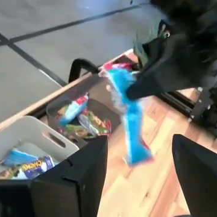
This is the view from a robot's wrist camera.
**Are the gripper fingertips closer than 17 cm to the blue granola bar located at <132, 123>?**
Yes

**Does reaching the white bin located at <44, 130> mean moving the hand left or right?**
left

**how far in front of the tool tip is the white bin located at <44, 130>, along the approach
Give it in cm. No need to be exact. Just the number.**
24

